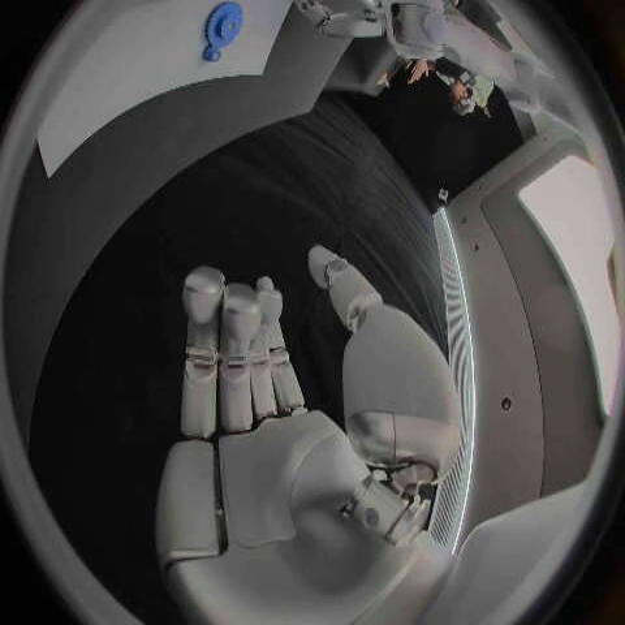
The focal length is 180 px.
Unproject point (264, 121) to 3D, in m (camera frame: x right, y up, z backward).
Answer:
(-0.127, 0.451, -0.391)

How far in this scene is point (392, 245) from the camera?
48.92 inches

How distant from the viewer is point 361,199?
3.745 ft

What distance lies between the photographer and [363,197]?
1.172m

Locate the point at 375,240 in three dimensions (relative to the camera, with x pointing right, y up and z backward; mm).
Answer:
(467, 394, -1114)

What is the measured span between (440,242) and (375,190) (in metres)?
1.765

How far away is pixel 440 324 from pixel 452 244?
1.315 m

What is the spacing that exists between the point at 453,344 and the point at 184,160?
7.148ft

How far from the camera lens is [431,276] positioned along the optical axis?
64.21 inches

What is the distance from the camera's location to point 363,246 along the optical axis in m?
1.012

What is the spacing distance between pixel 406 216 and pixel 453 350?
1.245 m

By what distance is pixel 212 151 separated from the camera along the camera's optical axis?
0.969 ft

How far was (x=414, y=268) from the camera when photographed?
1398mm

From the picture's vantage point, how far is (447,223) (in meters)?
2.235

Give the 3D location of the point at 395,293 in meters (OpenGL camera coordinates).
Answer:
(0.592, 0.097, -1.097)

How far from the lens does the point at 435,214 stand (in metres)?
2.577
